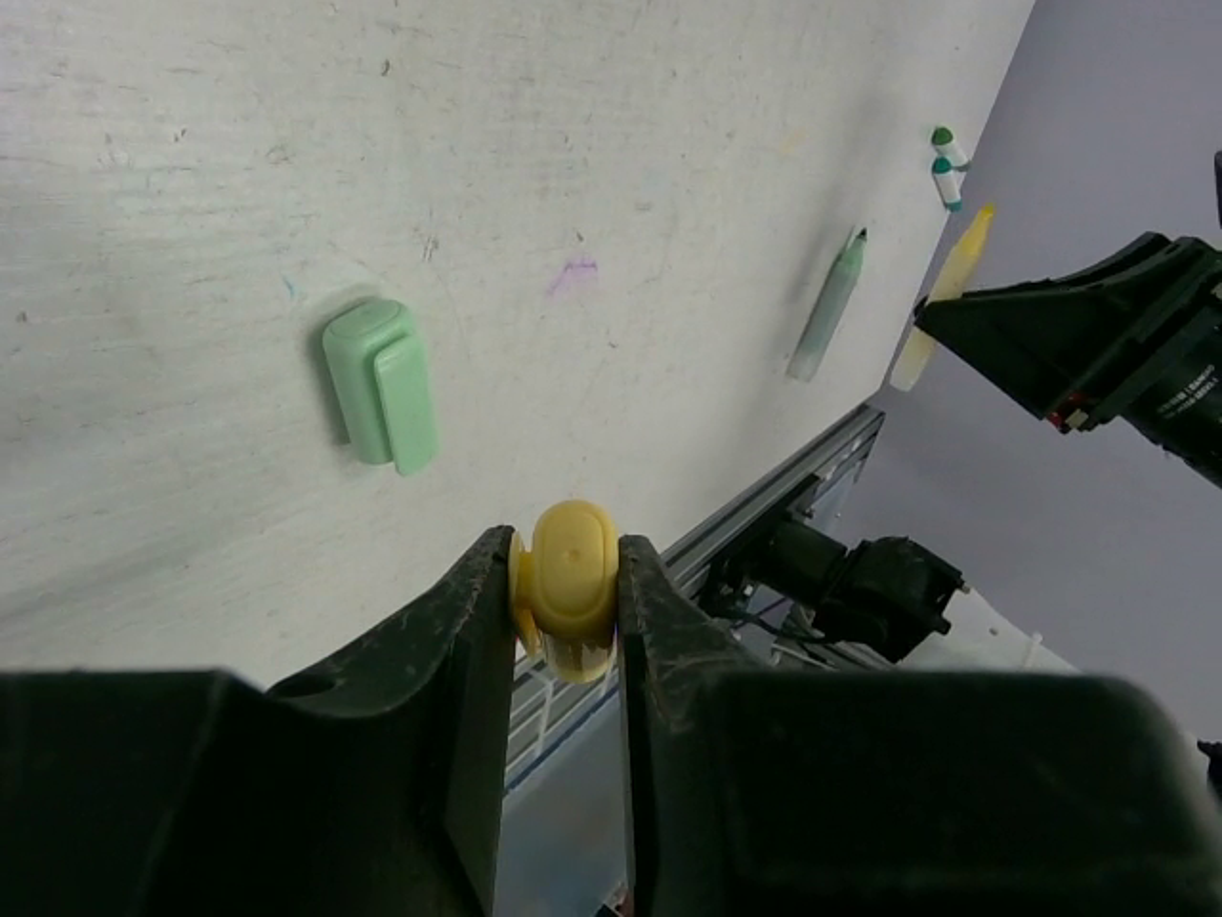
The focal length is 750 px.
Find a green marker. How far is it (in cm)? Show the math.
Position in the image: (842, 277)
Edges: (797, 380), (863, 229)
Span in the image = √((863 − 797)² + (380 − 229)²) = 165 px
True span ≈ 10.3 cm
Distance = focal length × true span ÷ span in the image = 750 × 10.3 ÷ 165 = 46.8 cm
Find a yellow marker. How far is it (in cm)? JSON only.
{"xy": [562, 581], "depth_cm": 11.9}
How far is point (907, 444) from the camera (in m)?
0.837
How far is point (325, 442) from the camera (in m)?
0.196
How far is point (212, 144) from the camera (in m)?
0.141
